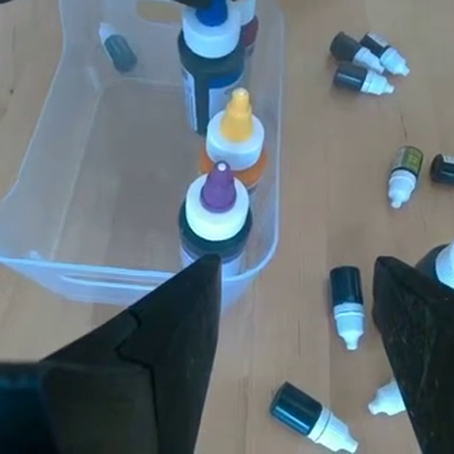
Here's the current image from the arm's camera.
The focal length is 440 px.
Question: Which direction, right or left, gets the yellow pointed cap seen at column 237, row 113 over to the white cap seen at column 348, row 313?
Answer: right

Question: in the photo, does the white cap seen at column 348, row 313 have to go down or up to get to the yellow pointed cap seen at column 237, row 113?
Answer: up

